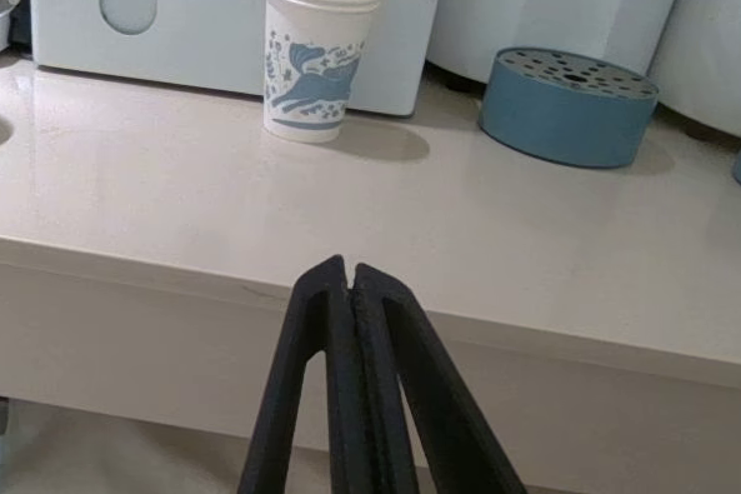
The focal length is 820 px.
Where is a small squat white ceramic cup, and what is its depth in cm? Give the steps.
Pixel: (320, 11)
Edge pixels: (264, 51), (361, 51)
Size in pixels = 361 − 264 = 97 px
True size ≈ 6.1 cm
Distance from the camera = focal length × true size / size in pixels = 820 × 6.1 / 97 = 51.6 cm
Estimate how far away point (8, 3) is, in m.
0.61
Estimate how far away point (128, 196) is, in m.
0.44
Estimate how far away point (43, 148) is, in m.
0.48
